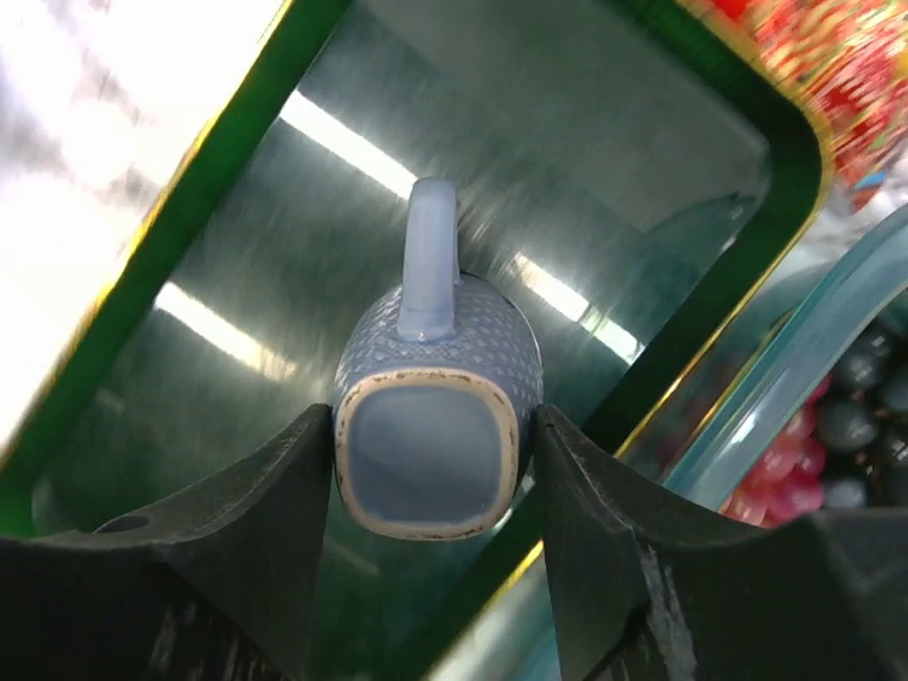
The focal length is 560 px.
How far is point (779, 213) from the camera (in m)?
0.201
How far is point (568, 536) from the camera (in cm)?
10.1
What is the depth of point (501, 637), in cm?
23.3
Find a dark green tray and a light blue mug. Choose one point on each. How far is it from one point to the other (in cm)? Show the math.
Dark green tray: at (582, 141), depth: about 20.5 cm
Light blue mug: at (440, 372), depth: about 12.5 cm
Difference in the image plane: about 9.5 cm
Depth difference = 20.5 - 12.5 = 8.0 cm
Straight-line distance = sqrt(difference in the image plane^2 + depth difference^2) = sqrt(9.5^2 + 8.0^2) = 12.4 cm
